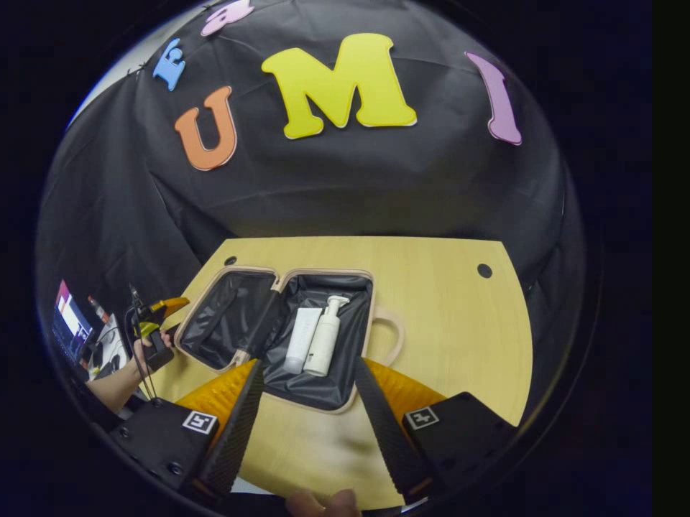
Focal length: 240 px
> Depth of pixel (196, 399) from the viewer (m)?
approximately 0.076 m
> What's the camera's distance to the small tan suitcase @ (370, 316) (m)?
approximately 0.408 m
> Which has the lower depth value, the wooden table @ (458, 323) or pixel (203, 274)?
the wooden table @ (458, 323)
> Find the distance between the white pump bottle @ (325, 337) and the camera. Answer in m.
approximately 0.386 m
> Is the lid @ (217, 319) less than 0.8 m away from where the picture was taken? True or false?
true
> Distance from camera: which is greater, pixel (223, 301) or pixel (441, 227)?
pixel (441, 227)
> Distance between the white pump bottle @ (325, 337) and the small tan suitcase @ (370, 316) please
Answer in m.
approximately 0.095 m
